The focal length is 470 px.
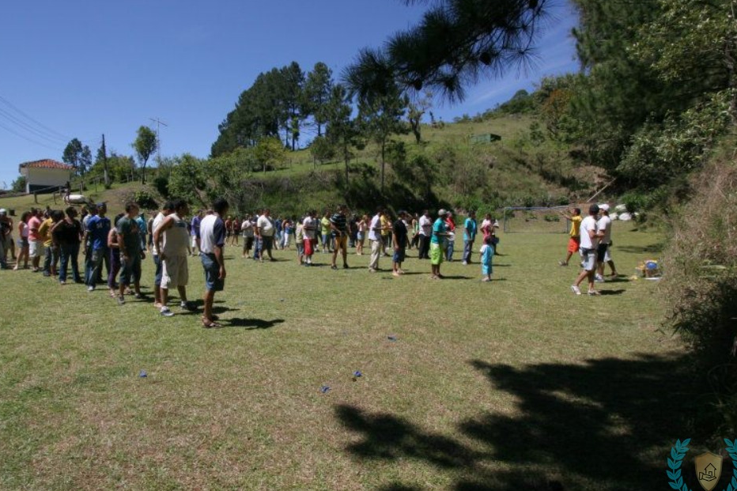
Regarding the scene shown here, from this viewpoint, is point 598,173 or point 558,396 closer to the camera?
point 558,396

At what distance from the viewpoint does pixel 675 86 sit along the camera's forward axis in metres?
13.6

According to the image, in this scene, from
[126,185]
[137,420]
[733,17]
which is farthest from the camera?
[126,185]

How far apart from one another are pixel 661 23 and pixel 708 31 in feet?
3.66

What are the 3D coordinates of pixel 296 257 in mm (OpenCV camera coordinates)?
(-2663, 425, 17220)

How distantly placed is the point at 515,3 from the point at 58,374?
20.2 ft

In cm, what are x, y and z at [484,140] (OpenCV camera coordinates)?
(1325, -1220, 5532)

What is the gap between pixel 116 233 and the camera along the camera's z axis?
26.6 feet

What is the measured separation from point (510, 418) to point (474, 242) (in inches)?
801

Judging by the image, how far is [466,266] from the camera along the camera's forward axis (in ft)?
48.2

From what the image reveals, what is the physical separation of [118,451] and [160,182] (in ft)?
145

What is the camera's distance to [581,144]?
1665 inches

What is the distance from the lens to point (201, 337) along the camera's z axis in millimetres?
6287

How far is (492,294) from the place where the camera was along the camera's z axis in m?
9.87

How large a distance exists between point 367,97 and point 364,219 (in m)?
14.9

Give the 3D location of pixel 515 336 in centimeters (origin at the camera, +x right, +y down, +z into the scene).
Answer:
(207, 128, 689)

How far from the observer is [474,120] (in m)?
78.5

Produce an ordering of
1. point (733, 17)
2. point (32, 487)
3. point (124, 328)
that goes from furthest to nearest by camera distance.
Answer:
1. point (733, 17)
2. point (124, 328)
3. point (32, 487)

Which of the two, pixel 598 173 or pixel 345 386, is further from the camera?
pixel 598 173

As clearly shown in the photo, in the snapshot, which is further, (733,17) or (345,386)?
(733,17)

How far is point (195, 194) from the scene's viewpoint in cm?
3892

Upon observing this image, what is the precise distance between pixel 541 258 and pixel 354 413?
13.6 metres

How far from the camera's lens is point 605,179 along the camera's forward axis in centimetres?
3814
